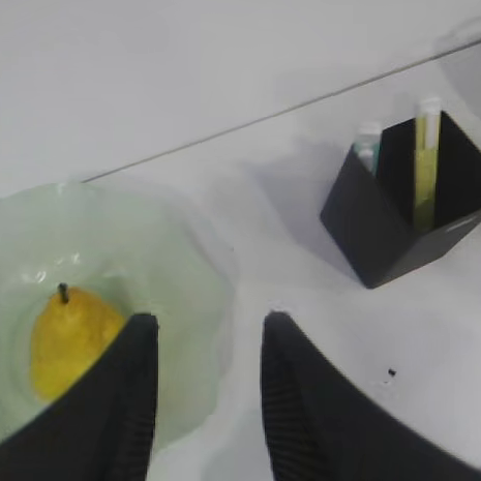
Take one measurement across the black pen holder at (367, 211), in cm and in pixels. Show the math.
Real size ≈ 11.9 cm
Edges: (336, 243), (477, 149)
Size in pixels = √((477 - 336)² + (243 - 149)²) = 169 px
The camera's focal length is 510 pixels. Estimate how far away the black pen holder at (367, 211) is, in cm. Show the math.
Depth = focal length · real size / size in pixels = 510 · 11.9 / 169 = 35.9 cm
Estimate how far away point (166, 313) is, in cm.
38.1
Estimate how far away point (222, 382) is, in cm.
36.4
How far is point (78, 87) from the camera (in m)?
0.48
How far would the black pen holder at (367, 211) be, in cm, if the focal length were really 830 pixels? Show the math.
Depth = focal length · real size / size in pixels = 830 · 11.9 / 169 = 58.4 cm
